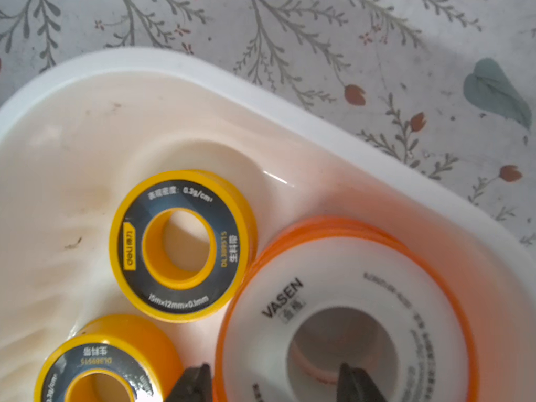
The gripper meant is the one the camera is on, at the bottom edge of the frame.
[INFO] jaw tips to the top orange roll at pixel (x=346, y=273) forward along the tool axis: 1.7 cm.
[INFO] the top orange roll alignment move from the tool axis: Right: 2.0 cm / up: 2.3 cm.
